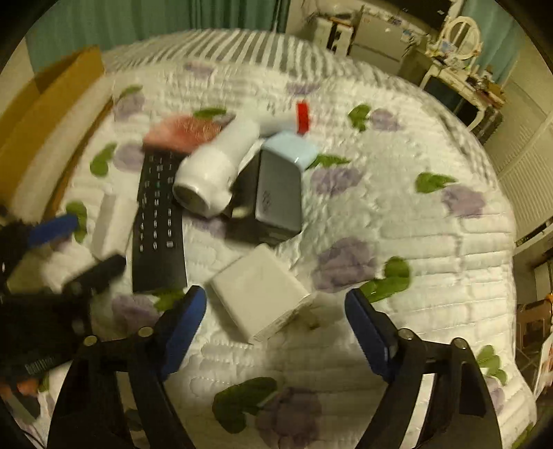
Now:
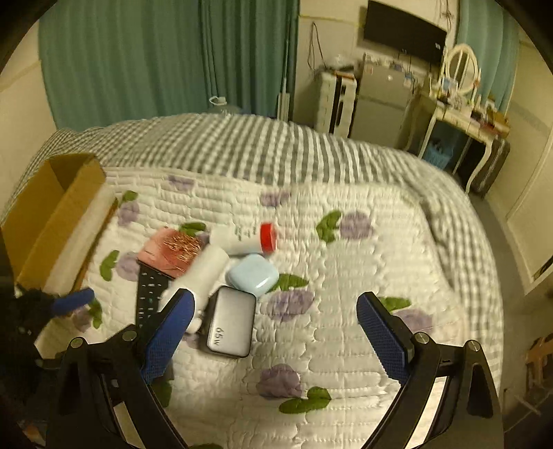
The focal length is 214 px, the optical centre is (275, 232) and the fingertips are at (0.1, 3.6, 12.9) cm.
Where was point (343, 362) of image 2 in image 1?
[416, 226]
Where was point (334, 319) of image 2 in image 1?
[391, 190]
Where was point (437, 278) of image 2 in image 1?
[468, 171]
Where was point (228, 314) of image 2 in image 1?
[275, 178]
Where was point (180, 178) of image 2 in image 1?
[198, 64]
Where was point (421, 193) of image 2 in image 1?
[436, 110]
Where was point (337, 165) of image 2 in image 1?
[356, 76]
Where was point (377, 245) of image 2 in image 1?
[411, 136]
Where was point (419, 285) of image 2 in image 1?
[457, 172]
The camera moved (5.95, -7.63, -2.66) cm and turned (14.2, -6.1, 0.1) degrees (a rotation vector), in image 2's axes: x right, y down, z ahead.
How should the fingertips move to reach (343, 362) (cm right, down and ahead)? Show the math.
Same point in image 1: (416, 226)
Lens distortion: too large to triangulate
Depth ≈ 14.1 cm
Right of the camera ≈ 5.3 cm
Down from the camera ≈ 10.3 cm
Offset = (right, down, depth) - fingertips = (5.3, 10.3, 14.1) - (0.1, 3.6, 12.9) = (5.2, 6.7, 1.2) cm
Would closing now pinch that exact spot? no
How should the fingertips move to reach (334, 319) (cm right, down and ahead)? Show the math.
Same point in image 1: (391, 190)
Lens distortion: too large to triangulate
Depth ≈ 17.6 cm
Right of the camera ≈ 5.2 cm
Down from the camera ≈ 7.9 cm
Offset = (right, down, depth) - fingertips = (5.2, 7.9, 17.6) - (0.1, 3.6, 12.9) = (5.1, 4.3, 4.7) cm
Would closing now pinch that exact spot? no
